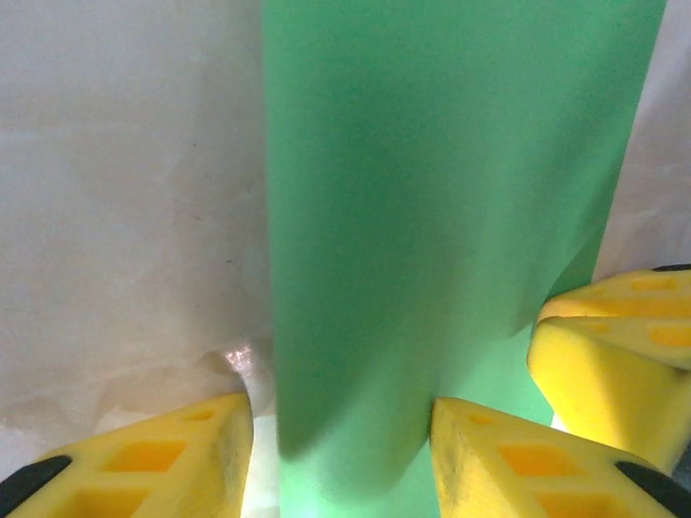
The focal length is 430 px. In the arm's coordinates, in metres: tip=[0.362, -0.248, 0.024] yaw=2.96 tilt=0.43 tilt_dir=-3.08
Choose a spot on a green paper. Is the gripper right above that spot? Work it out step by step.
Green paper: at (449, 135)
Going straight down, the gripper lands at: (331, 401)
Error right in the picture ~ 0.027 m
Error up in the picture ~ 0.060 m
Picture right, in the arm's axes = (cos(yaw), sin(yaw)) = (cos(2.96), sin(2.96)) = (-0.984, 0.181)
Picture up, in the arm's axes = (-sin(yaw), cos(yaw)) = (-0.181, -0.984)
Move = error right * picture right + error up * picture up = 0.027 * (-0.984, 0.181) + 0.060 * (-0.181, -0.984) = (-0.037, -0.054) m
New position = tip + move = (0.362, -0.248) + (-0.037, -0.054) = (0.325, -0.302) m
Length of the move = sqrt((-0.037)**2 + (-0.054)**2) = 0.065 m
Lined up (within 0.02 m)? 0.065 >= 0.02, so no
